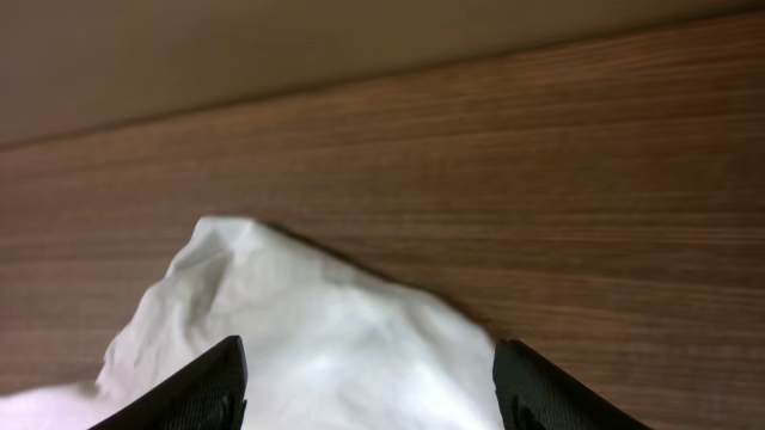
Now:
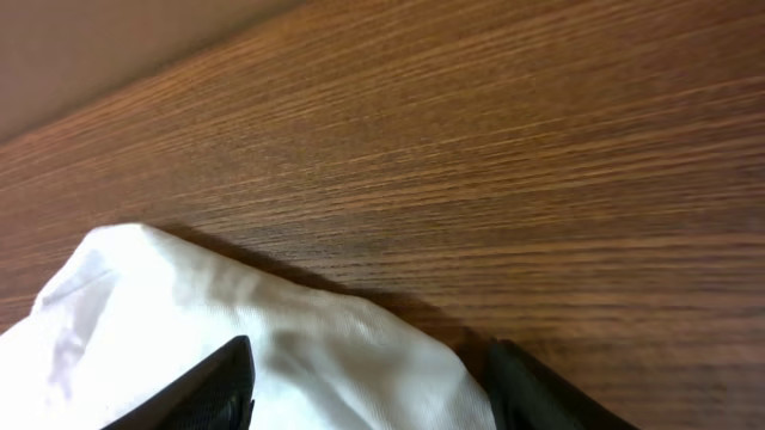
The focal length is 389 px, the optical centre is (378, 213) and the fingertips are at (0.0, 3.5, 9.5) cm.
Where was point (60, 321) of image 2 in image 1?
[192, 284]
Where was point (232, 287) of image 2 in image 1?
[337, 275]
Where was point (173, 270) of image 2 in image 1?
[287, 256]
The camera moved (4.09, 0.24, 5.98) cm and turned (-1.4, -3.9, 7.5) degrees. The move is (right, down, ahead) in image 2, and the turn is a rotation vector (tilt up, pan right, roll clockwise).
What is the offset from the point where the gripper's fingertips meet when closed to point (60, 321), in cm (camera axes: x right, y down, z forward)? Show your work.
In image 1: (192, 284)
Lens distortion: small
Corrected for the turn = (192, 284) rotated by (1.4, 3.9, -7.5) degrees = (234, 294)
Disparity in x = 234 - 60 = 174 px
Pixels from centre = 234 - 378 = -144 px
Depth = (focal length * move right - pixels from centre * move ahead) / disparity = (389 * 4.09 - (-144) * 5.98) / 174 = (1591.01 - (-861.12)) / 174 = 2452.13 / 174 = 14.1 cm
Right of the camera: about -11.7 cm
Down from the camera: about 4.0 cm
Offset = (right, down, depth) - fingertips = (-11.7, 4.0, 14.1) - (0.0, 3.5, 9.5) = (-11.7, 0.5, 4.6) cm
Between the fingers? no
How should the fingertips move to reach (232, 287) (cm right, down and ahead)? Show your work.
In image 1: (337, 275)
Lens distortion: small
Corrected for the turn = (337, 275) rotated by (1.4, 3.9, -7.5) degrees = (371, 268)
Disparity in x = 371 - 232 = 139 px
Pixels from centre = 371 - 378 = -7 px
Depth = (focal length * move right - pixels from centre * move ahead) / disparity = (389 * 4.09 - (-7) * 5.98) / 139 = (1591.01 - (-41.86)) / 139 = 1632.87 / 139 = 11.7 cm
Right of the camera = (x - centre x) * depth / focal length = (232 - 378) * 11.7 / 389 = -4.4 cm
Down from the camera = (y - centre y) * depth / focal length = (287 - 213) * 11.7 / 389 = 2.2 cm
Offset = (right, down, depth) - fingertips = (-4.4, 2.2, 11.7) - (0.0, 3.5, 9.5) = (-4.4, -1.3, 2.2) cm
Between the fingers? no
